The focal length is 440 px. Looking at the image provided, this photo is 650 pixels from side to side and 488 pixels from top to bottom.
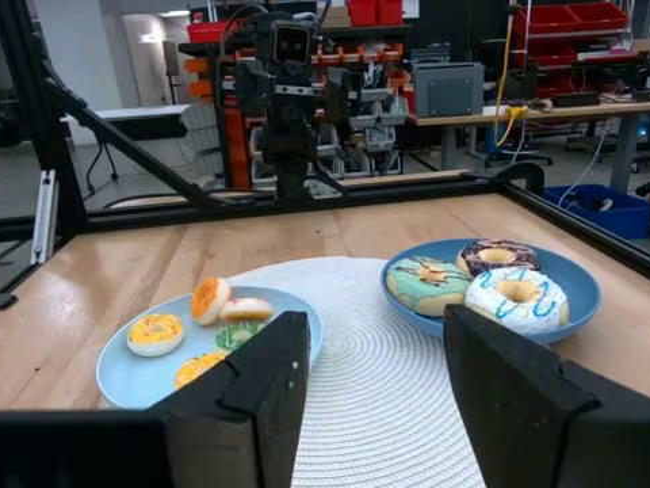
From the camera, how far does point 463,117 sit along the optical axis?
7.291 ft

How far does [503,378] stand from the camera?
0.246 ft

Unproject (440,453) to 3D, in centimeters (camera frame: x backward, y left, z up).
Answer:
(-27.0, -7.3, -13.1)

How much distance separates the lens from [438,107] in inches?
89.21

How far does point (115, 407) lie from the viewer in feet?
1.047

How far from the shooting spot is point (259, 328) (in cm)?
38.6

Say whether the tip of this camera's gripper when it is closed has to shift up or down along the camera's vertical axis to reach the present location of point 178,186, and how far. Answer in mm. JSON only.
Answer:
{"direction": "up", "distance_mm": 113}

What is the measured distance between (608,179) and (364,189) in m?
3.133

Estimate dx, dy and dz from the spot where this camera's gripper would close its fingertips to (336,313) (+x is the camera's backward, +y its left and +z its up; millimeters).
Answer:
(-326, 1, -50)

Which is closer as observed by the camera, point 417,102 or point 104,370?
point 104,370

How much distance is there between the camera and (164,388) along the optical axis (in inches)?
13.47

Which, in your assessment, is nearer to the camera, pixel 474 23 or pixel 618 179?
pixel 618 179

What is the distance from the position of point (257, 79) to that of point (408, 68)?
89.51 inches

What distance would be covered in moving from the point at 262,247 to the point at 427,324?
31.4 cm

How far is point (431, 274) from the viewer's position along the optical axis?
16.29 inches

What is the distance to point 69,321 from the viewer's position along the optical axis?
46.5 centimetres

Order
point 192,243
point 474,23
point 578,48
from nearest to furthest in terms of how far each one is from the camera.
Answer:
1. point 192,243
2. point 578,48
3. point 474,23

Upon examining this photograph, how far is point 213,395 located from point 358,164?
2.452 meters

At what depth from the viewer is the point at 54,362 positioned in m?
0.397

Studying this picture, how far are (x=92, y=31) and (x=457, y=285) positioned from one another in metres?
5.244

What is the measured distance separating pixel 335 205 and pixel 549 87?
3.409 metres

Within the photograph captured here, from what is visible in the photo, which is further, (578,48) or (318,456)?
(578,48)

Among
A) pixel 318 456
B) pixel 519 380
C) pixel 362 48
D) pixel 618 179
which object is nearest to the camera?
pixel 519 380

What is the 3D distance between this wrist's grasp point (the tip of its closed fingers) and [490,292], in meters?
0.286

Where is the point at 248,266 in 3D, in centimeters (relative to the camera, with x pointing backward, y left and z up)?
(-55.9, 9.7, -2.8)

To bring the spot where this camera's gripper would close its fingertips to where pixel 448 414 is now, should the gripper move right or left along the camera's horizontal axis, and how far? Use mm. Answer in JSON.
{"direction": "right", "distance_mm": 73}

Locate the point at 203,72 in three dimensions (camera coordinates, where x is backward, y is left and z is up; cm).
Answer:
(-249.5, 68.8, 97.3)
